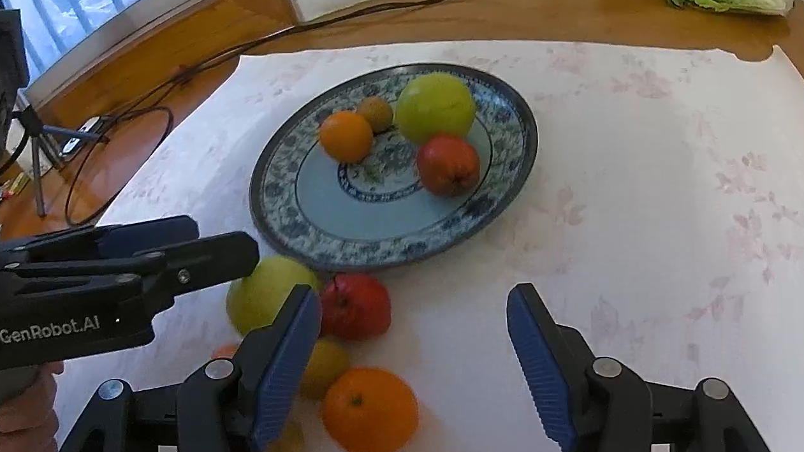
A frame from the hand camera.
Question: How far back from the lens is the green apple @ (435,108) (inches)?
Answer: 8.3 inches or so.

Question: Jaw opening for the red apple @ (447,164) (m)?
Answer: Around 0.033 metres, I'd say.

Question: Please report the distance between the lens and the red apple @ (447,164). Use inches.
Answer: Approximately 7.5 inches.

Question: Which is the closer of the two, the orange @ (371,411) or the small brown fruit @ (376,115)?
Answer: Going with the orange.

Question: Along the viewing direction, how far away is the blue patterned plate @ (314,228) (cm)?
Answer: Approximately 21.1 centimetres.

